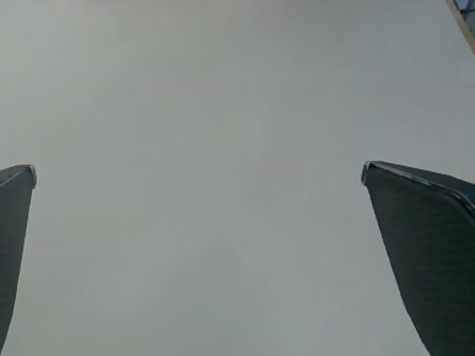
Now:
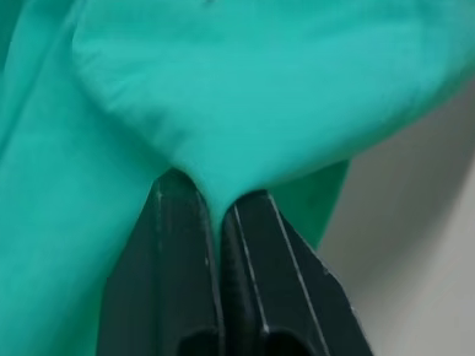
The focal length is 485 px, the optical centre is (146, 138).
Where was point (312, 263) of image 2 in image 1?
on the gripper
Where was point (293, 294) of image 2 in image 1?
on the gripper
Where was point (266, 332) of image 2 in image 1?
on the gripper
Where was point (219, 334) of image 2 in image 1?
on the gripper
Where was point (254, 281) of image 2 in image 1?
on the gripper
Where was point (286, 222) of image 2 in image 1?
on the gripper
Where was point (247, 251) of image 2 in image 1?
on the gripper
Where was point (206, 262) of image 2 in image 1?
on the gripper
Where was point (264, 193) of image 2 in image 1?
on the gripper
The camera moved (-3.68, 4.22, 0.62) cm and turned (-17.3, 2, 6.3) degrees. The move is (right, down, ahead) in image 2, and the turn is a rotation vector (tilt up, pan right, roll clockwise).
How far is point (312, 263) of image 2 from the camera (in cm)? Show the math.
In image 1: it moves with the camera, so can't triangulate
Depth ≈ 6.8 cm
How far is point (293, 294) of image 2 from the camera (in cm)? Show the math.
In image 1: it moves with the camera, so can't triangulate
Depth ≈ 6.3 cm
